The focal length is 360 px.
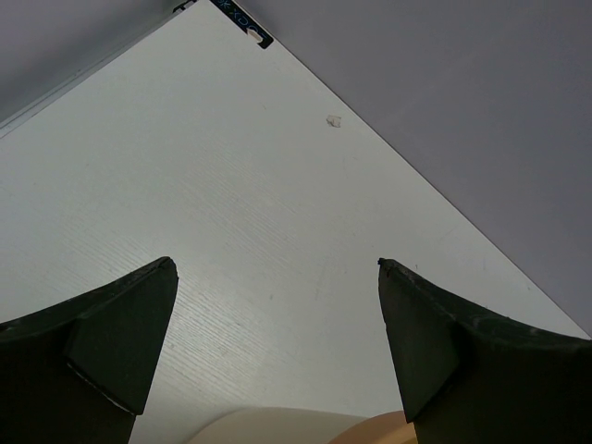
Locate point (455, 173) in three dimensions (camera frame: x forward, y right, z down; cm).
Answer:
(61.2, 28.2, -8.8)

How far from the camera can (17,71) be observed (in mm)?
376

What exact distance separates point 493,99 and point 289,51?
315 mm

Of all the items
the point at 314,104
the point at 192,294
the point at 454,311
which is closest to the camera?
the point at 454,311

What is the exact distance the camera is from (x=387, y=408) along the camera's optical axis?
46.2cm

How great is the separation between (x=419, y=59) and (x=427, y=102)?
0.218 ft

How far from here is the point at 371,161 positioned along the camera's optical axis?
0.59 m

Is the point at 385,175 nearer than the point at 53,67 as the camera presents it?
No

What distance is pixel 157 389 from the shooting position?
34.8 centimetres

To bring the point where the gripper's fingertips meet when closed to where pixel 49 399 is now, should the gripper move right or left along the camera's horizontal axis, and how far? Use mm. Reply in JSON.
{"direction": "left", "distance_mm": 42}

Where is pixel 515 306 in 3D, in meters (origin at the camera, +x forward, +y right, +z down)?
(0.659, 0.415, 0.149)

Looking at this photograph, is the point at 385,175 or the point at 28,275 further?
the point at 385,175

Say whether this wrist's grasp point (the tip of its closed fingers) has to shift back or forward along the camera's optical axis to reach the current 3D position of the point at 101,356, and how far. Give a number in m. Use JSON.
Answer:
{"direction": "back", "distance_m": 0.060}

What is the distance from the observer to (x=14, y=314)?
0.32 m

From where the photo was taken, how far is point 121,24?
464 millimetres

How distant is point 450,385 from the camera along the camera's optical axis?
0.275 ft

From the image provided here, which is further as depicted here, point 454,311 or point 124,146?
point 124,146

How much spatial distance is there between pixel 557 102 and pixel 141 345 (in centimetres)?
56.4

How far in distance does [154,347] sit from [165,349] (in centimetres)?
26.5

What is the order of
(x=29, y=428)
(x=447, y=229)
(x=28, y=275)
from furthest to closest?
(x=447, y=229)
(x=28, y=275)
(x=29, y=428)

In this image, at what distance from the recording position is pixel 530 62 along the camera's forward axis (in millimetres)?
447

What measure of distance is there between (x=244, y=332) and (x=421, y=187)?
16.06 inches

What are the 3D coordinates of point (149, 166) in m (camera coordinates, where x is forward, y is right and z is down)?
(0.415, -0.160, -0.068)

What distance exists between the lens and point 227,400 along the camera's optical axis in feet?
1.23

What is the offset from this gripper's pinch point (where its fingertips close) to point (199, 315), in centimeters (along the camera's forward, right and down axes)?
(24.0, -9.1, 8.0)

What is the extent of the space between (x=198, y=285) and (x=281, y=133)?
250mm

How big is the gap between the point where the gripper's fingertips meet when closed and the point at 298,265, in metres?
0.32
